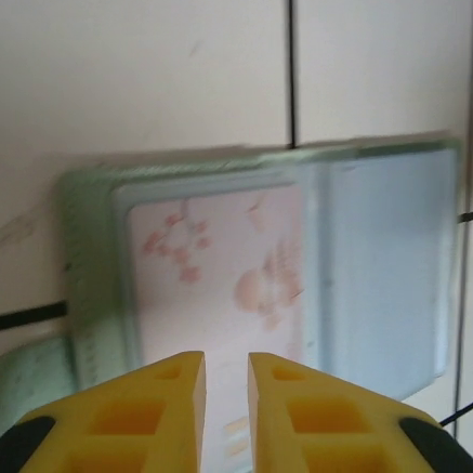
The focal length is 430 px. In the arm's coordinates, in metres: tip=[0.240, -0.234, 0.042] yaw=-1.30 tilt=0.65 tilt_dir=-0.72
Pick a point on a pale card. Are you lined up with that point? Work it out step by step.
Pale card: pixel (218, 267)
Spot straight below the gripper: (172, 330)
Gap right in the picture: about 0.014 m
Gap up in the picture: about 0.016 m
Picture right, in the arm's axes = (cos(yaw), sin(yaw)) = (cos(-1.30), sin(-1.30)) = (0.267, -0.964)
Picture up, in the arm's axes = (-sin(yaw), cos(yaw)) = (0.964, 0.267)
Move = gap right * picture right + gap up * picture up = 0.014 * (0.267, -0.964) + 0.016 * (0.964, 0.267) = (0.019, -0.009) m
Target = tip + move = (0.240, -0.234) + (0.019, -0.009) = (0.259, -0.243) m
Length of the move = sqrt(0.019^2 + (-0.009)^2) = 0.021 m
Lined up (within 0.02 m)? 0.021 >= 0.02, so no
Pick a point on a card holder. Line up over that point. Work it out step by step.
Card holder: pixel (385, 267)
Spot straight below the gripper: (172, 330)
Gap right in the picture: about 0.085 m
Gap up in the picture: about 0.007 m
Picture right, in the arm's axes = (cos(yaw), sin(yaw)) = (cos(-1.30), sin(-1.30)) = (0.267, -0.964)
Picture up, in the arm's axes = (-sin(yaw), cos(yaw)) = (0.964, 0.267)
Move = gap right * picture right + gap up * picture up = 0.085 * (0.267, -0.964) + 0.007 * (0.964, 0.267) = (0.029, -0.080) m
Target = tip + move = (0.240, -0.234) + (0.029, -0.080) = (0.269, -0.314) m
Length of the move = sqrt(0.029^2 + (-0.080)^2) = 0.085 m
Lined up before moving (within 0.02 m)? 0.085 >= 0.02, so no
